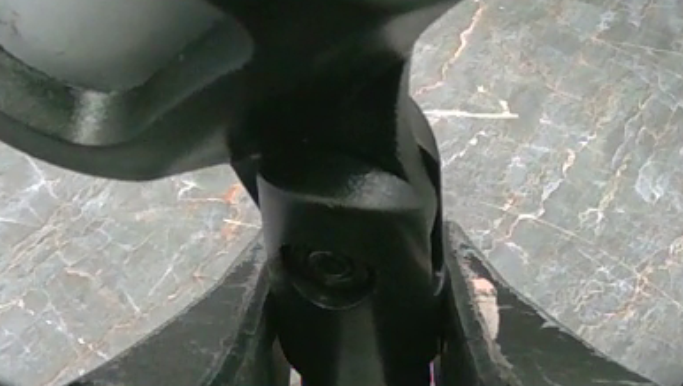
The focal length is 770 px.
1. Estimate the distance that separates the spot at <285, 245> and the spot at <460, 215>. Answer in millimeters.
Best guess: 227 mm.
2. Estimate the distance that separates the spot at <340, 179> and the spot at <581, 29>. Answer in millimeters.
Best guess: 341 mm.
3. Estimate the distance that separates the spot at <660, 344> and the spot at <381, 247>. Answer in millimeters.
Best guess: 228 mm.
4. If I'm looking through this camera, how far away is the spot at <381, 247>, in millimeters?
That's 96 mm.
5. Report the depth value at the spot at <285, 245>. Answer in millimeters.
Around 100 mm.
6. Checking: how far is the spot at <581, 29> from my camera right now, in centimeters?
Roughly 39.4 cm.
